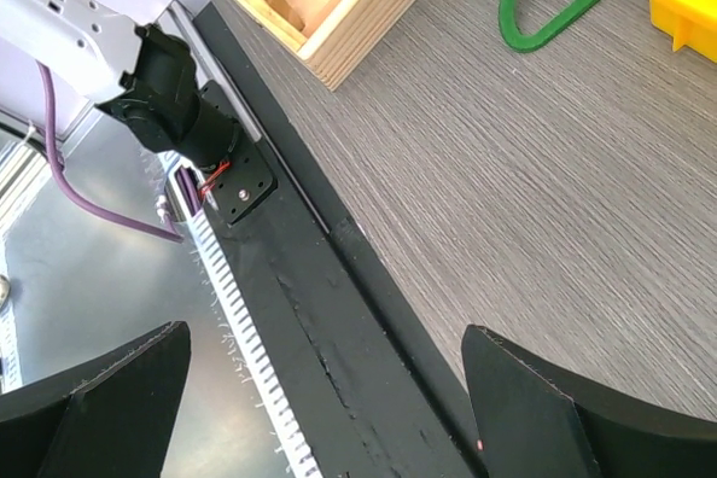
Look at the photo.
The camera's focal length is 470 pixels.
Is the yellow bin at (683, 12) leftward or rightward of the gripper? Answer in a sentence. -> Measured against the claw, the yellow bin at (683, 12) lies right.
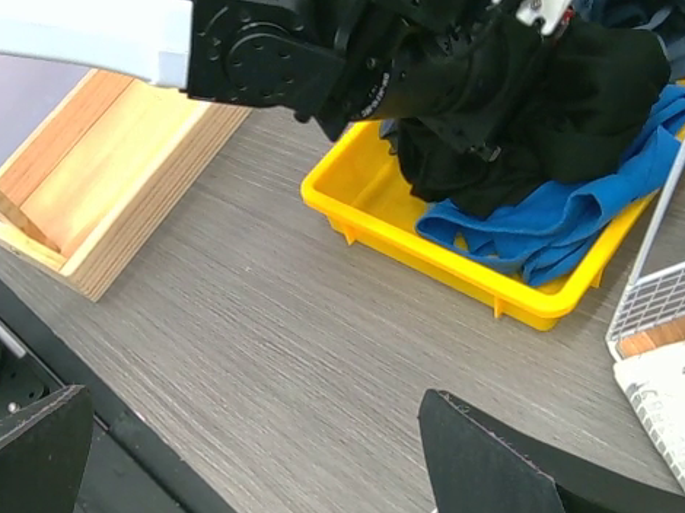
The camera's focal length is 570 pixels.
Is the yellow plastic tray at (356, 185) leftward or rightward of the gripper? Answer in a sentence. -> Measured against the claw, the yellow plastic tray at (356, 185) lies right.
